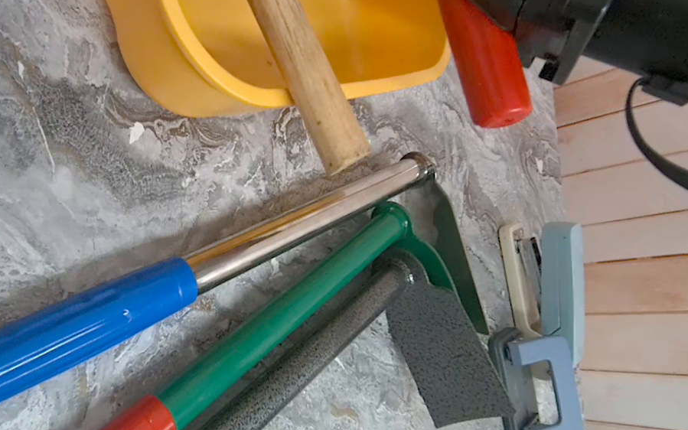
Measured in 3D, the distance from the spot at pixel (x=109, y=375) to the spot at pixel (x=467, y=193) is three hundred ninety millimetres.
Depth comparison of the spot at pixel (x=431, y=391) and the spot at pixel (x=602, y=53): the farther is the spot at pixel (x=431, y=391).
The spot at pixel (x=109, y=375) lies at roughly two hundred thirty-one millimetres from the camera.
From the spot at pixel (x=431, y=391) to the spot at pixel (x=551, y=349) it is one hundred eighty millimetres.
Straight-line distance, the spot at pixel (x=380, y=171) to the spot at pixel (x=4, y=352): two hundred eighty-four millimetres.
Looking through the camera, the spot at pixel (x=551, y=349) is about five hundred twenty-seven millimetres away.
